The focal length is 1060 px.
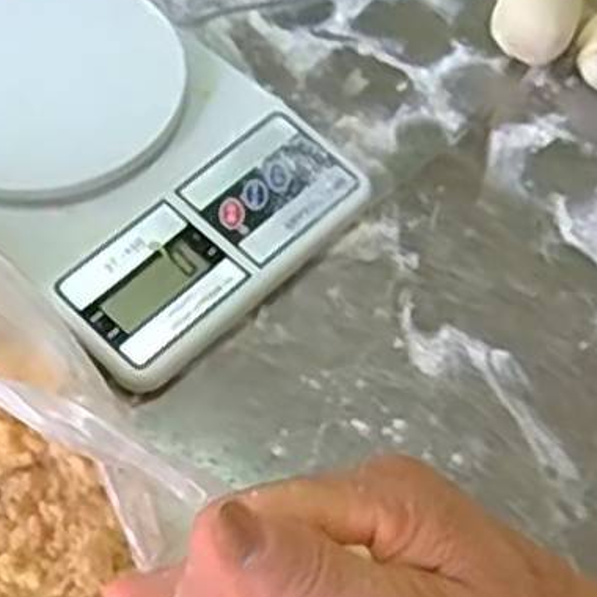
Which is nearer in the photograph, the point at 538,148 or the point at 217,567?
the point at 217,567

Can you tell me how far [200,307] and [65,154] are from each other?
9.6 cm

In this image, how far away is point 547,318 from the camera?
0.488 meters

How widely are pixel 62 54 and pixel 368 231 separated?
167mm

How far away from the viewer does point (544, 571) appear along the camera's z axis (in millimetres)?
256

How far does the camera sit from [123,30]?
52.2 centimetres

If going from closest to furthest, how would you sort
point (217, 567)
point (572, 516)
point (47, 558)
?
1. point (217, 567)
2. point (47, 558)
3. point (572, 516)

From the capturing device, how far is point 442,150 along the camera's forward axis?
1.757ft

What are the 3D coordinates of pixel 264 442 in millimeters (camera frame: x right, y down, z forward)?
(-14, 61, 444)

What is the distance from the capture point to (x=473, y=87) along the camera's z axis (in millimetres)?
561

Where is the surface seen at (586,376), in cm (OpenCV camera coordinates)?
(12.4, 3.4, 47.0)

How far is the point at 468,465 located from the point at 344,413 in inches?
2.19

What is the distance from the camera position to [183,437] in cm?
44.0

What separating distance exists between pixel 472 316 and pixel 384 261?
0.157ft

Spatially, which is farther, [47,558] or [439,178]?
[439,178]

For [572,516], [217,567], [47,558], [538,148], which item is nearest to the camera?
[217,567]

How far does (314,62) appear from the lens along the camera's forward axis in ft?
1.845

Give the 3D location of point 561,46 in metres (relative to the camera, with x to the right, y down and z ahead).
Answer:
(0.127, -0.121, 0.550)

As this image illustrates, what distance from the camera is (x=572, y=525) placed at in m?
0.429

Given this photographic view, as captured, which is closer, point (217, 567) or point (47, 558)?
point (217, 567)

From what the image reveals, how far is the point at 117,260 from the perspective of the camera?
46.4cm

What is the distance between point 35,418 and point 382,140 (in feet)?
0.880

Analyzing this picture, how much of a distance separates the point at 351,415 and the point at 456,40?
0.747 ft
